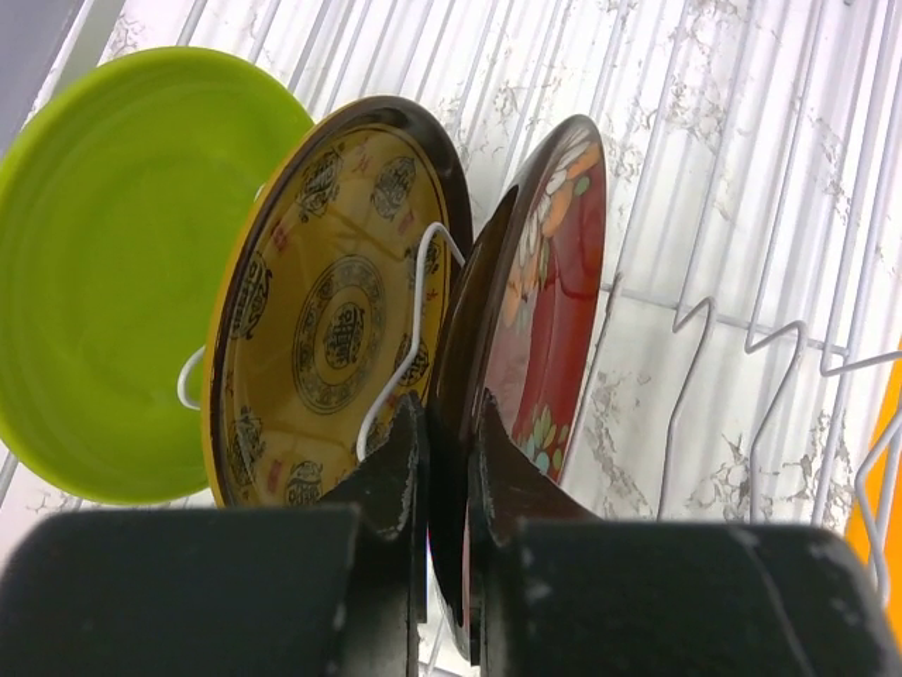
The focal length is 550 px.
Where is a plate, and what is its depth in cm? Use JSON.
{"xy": [133, 177], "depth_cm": 16.4}
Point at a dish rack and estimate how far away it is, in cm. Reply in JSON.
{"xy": [747, 113], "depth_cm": 27.4}
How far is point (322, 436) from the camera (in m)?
0.18
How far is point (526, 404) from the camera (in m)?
0.19
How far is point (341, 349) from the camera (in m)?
0.18
